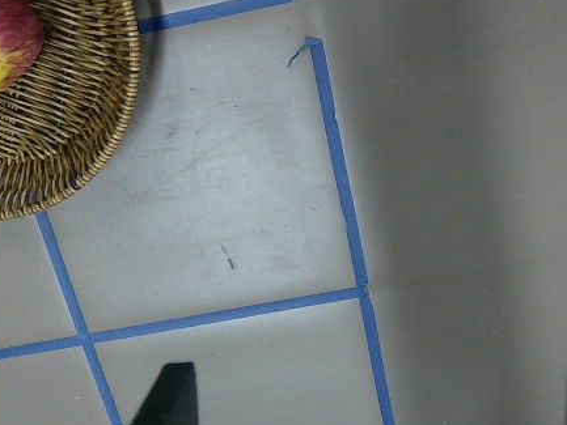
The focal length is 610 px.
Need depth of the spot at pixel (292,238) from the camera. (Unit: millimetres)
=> 477
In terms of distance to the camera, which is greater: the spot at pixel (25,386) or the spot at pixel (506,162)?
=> spot at pixel (25,386)
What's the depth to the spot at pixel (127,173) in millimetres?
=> 468
